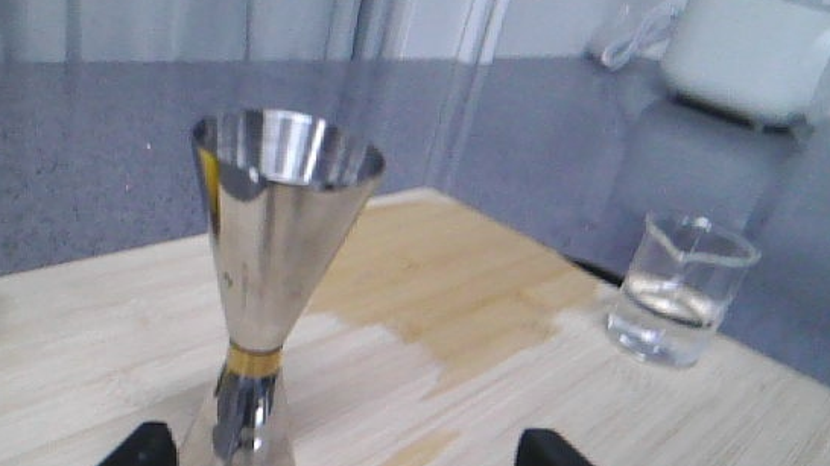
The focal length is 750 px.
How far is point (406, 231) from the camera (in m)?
0.428
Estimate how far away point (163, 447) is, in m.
0.102
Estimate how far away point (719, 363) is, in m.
0.364
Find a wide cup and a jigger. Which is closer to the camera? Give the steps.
Wide cup: at (689, 264), depth ≈ 32.9 cm
Jigger: at (286, 225), depth ≈ 16.8 cm
Depths: 16.8 < 32.9
Closer: jigger
